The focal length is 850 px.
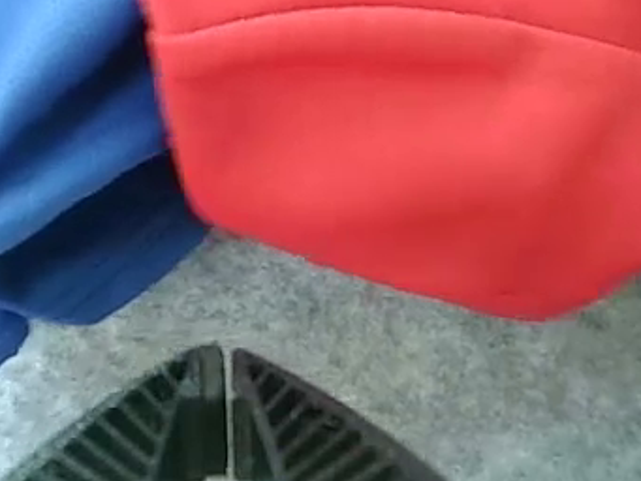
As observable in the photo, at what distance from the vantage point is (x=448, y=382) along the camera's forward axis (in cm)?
23.8

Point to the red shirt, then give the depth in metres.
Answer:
(425, 59), 0.150 metres

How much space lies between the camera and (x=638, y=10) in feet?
0.533

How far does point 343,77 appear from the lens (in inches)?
5.77

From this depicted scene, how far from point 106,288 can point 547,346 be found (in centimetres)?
11.7

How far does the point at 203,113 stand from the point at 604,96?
7.4 centimetres

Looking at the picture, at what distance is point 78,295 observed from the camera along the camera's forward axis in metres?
0.186

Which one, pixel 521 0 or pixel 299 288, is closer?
pixel 521 0

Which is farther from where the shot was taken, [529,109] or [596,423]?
[596,423]

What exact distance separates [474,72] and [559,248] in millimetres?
43

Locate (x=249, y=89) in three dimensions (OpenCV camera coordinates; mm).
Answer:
(-12, -26, 144)

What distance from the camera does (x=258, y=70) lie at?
0.466 ft

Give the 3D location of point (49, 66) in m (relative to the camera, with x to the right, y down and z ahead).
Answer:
(-0.046, -0.029, 0.141)

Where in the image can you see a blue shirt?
[14,136]

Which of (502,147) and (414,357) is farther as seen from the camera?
(414,357)

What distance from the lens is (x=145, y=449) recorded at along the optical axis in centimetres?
10.6

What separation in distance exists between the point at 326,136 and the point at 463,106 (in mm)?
25

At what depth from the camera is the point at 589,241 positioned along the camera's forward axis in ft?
0.570

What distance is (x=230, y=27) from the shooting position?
0.137 metres
